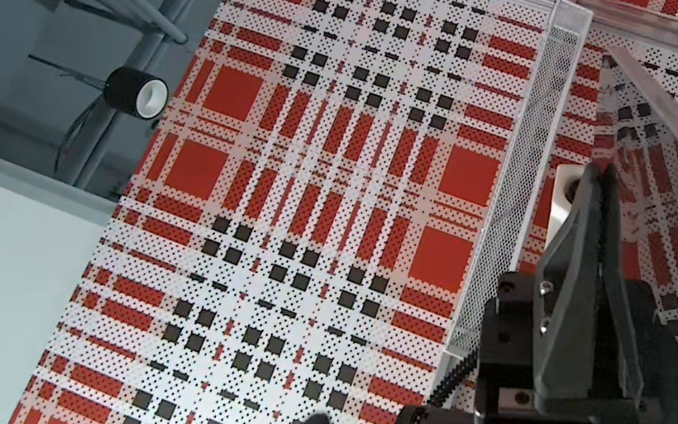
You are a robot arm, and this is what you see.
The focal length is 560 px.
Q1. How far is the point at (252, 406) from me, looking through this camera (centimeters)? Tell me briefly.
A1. 81.1 cm, roughly.

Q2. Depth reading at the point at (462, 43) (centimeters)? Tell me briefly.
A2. Depth: 80.8 cm.

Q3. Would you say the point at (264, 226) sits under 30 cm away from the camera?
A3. nope

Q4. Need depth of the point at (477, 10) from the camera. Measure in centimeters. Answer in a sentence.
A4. The point at (477, 10) sits about 81.0 cm away.

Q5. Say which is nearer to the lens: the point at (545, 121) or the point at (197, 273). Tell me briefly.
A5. The point at (545, 121), by the look of it.

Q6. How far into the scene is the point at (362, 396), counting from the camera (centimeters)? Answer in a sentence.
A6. It's about 76.9 cm away.

